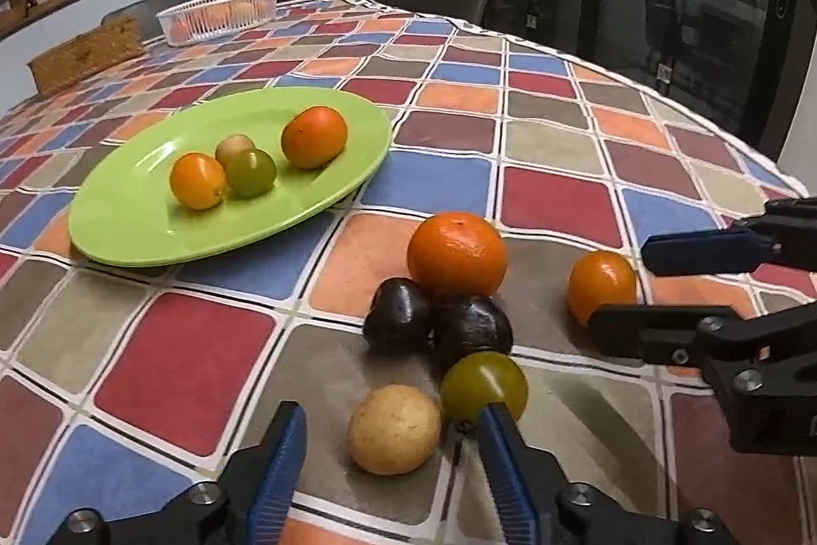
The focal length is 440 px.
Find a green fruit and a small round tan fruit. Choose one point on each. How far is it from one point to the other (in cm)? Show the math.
Green fruit: pixel (485, 377), depth: about 12.7 cm
Small round tan fruit: pixel (394, 425), depth: about 12.0 cm
Gap in the image plane: about 3.0 cm
Depth gap = 12.7 - 12.0 = 0.7 cm
Straight-line distance = sqrt(gap in the image plane^2 + depth gap^2) = sqrt(3.0^2 + 0.7^2) = 3.1 cm
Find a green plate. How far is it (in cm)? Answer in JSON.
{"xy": [127, 218], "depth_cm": 22.6}
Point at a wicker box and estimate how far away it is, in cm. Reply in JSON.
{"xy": [112, 42], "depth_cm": 63.8}
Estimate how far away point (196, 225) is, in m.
0.222
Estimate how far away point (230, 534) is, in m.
0.069
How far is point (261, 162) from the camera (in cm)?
22.9
